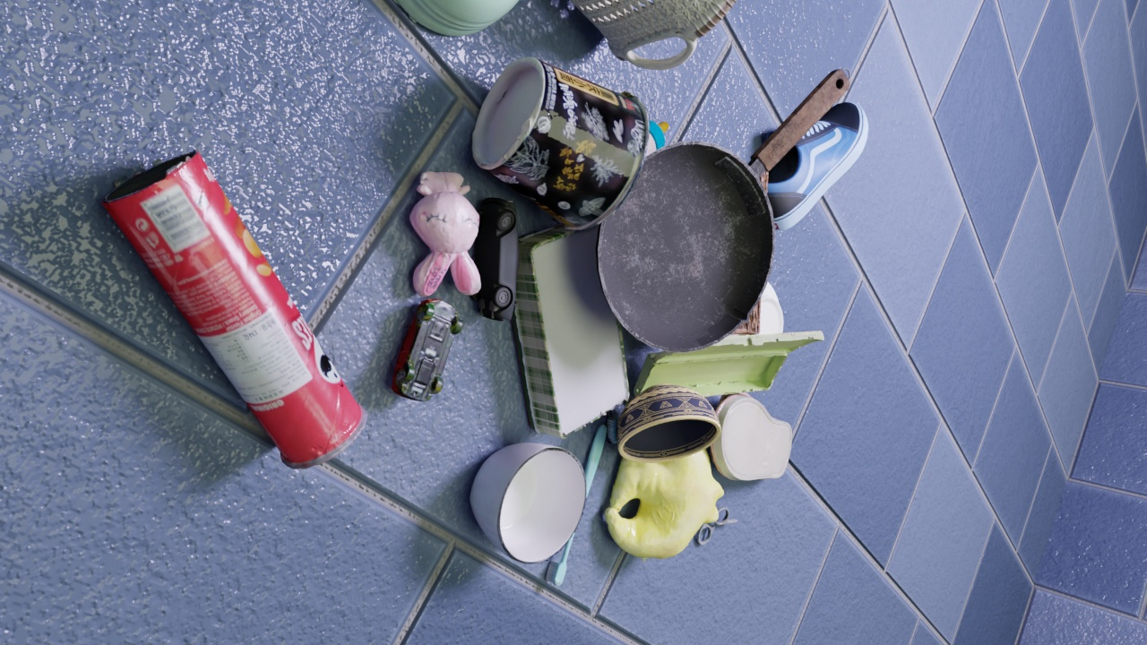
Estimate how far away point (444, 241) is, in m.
0.691
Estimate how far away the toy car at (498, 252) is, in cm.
75.6
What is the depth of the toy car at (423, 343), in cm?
71.9
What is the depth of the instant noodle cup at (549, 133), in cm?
73.6
